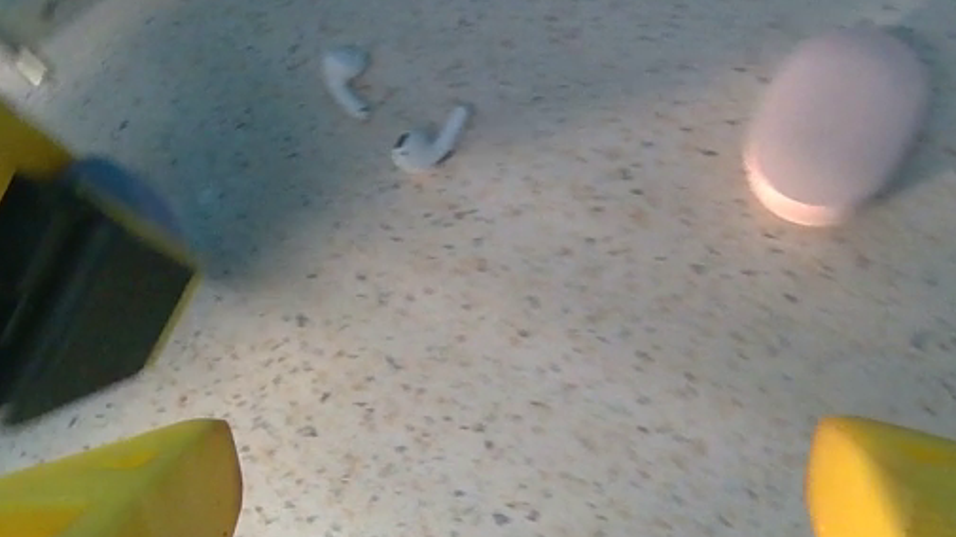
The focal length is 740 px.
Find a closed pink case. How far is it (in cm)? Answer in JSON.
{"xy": [833, 123], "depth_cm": 20.8}
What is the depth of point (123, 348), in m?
0.20
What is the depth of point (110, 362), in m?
0.20
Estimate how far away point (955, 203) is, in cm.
21.4
